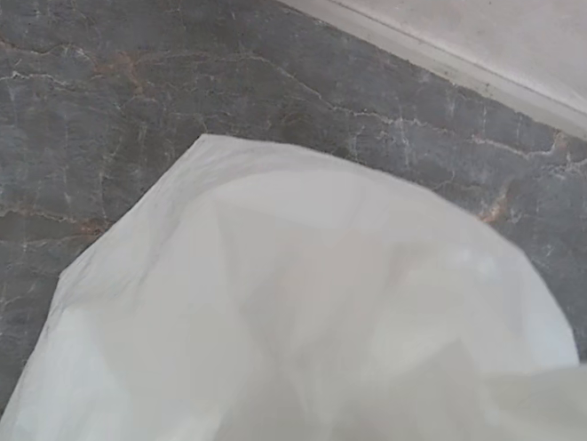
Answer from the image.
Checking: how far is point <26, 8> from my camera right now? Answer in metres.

around 0.339 m

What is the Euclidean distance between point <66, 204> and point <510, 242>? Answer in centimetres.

around 27.7 cm

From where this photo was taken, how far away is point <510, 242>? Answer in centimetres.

around 40.4 cm

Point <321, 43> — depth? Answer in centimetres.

around 39.2 cm

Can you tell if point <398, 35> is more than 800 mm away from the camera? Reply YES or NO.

NO

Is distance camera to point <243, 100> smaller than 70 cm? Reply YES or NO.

YES

